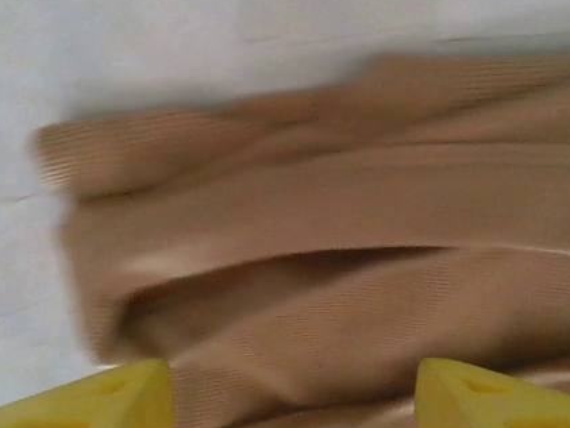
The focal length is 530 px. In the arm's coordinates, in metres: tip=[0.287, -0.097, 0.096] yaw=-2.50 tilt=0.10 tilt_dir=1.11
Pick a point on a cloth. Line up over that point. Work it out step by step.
Cloth: pixel (515, 215)
Where the gripper would land: (310, 216)
Offset right in the picture ~ 0.052 m
Offset up in the picture ~ 0.005 m
Picture right, in the arm's axes = (cos(yaw), sin(yaw)) = (cos(-2.50), sin(-2.50)) = (-0.801, -0.598)
Picture up, in the arm's axes = (-sin(yaw), cos(yaw)) = (0.598, -0.801)
Move = offset right * picture right + offset up * picture up = 0.052 * (-0.801, -0.598) + 0.005 * (0.598, -0.801) = (-0.039, -0.035) m
New position = tip + move = (0.287, -0.097) + (-0.039, -0.035) = (0.248, -0.132) m
Distance to move = sqrt((-0.039)**2 + (-0.035)**2) = 0.052 m
Already lined up (within 0.02 m)? 0.052 >= 0.02, so no
